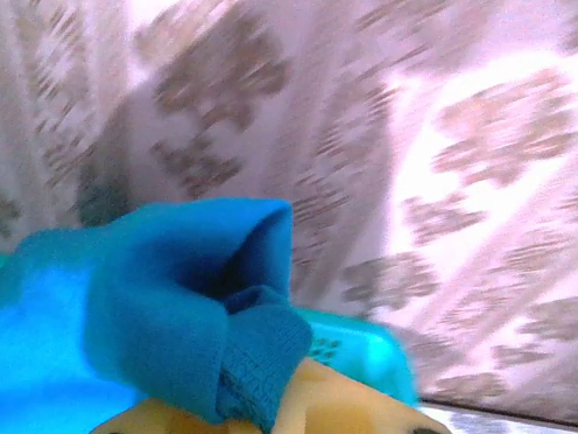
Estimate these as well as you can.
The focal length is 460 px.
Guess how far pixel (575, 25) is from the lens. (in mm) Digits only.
181
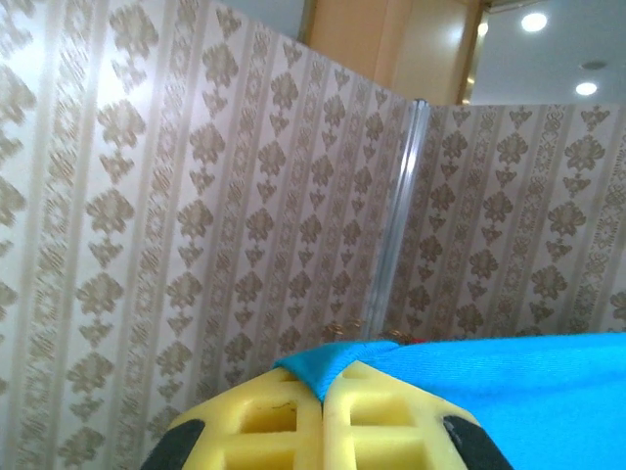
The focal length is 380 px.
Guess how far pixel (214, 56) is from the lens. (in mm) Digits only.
641
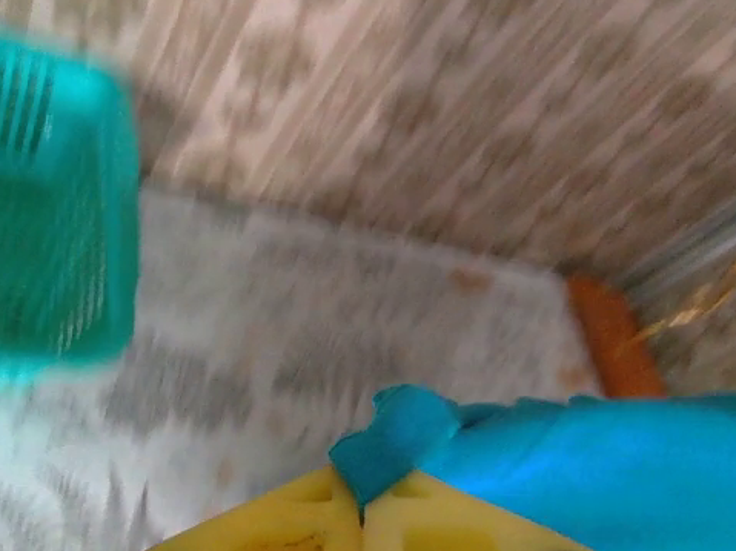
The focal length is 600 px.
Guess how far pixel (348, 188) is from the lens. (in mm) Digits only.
642
